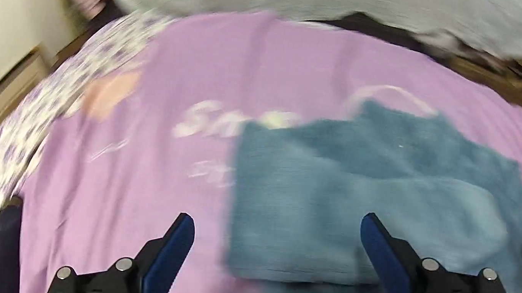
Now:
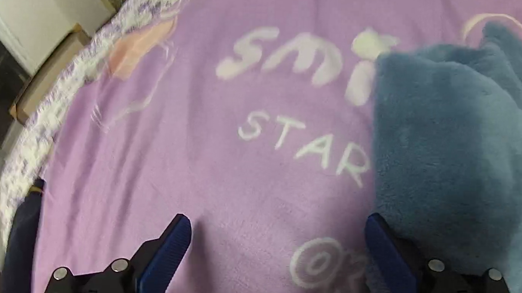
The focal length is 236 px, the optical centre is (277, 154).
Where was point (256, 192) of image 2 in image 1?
[203, 205]
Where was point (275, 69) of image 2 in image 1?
[215, 133]
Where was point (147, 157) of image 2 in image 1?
[130, 184]
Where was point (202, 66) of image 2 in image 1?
[165, 124]
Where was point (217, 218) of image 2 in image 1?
hidden
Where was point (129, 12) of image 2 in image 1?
[93, 50]
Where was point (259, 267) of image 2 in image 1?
[206, 244]
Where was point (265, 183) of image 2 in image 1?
[208, 200]
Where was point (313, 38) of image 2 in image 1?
[241, 112]
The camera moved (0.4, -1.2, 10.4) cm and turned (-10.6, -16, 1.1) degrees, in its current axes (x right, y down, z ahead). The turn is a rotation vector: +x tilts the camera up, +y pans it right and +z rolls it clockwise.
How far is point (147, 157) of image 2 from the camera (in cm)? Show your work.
Same point in image 1: (130, 184)
Lens distortion: too large to triangulate
Estimated depth ≈ 16.1 cm
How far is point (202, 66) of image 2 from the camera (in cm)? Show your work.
Same point in image 1: (165, 124)
Lens distortion: too large to triangulate
Estimated depth ≈ 20.0 cm
